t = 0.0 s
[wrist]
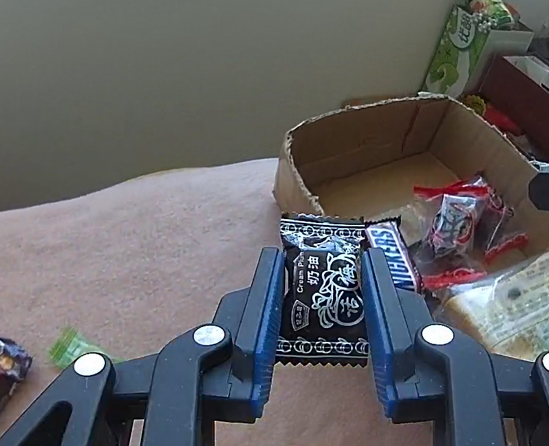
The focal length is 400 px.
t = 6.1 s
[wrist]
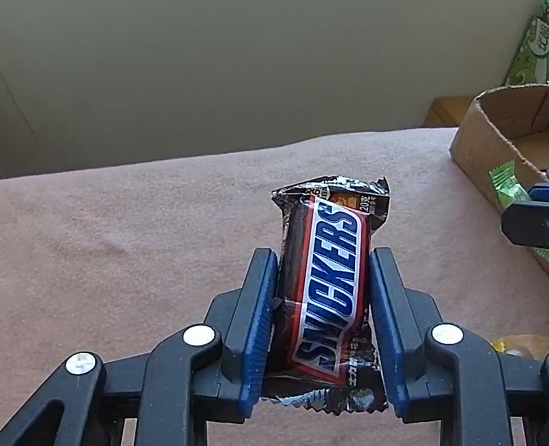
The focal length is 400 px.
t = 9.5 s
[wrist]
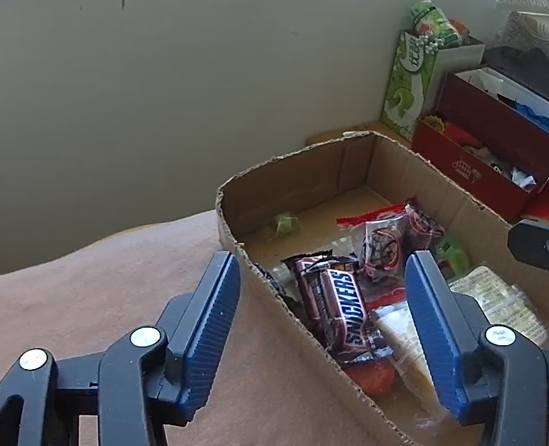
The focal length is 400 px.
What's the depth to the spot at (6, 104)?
20.3in

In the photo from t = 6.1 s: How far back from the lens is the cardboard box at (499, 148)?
10.0in

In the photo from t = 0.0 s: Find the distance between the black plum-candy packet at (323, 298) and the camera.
4.3in

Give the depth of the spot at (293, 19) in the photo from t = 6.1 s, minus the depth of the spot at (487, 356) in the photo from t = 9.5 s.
21.1in

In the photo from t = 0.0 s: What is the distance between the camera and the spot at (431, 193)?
10.5in

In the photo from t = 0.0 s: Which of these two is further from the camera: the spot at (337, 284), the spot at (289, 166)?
the spot at (289, 166)

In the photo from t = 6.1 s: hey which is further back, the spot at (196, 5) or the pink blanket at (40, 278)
the spot at (196, 5)

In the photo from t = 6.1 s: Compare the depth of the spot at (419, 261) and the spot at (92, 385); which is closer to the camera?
the spot at (92, 385)

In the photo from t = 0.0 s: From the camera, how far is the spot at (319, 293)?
4.3in

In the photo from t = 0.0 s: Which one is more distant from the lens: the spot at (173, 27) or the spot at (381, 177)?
the spot at (173, 27)

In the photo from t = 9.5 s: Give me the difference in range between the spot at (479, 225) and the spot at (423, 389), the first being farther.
3.0in

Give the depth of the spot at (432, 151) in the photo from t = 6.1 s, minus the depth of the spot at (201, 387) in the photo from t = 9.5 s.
9.7in

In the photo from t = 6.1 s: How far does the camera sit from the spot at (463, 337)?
3.0in

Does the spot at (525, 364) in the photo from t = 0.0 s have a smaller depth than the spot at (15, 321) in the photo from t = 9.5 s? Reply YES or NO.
YES

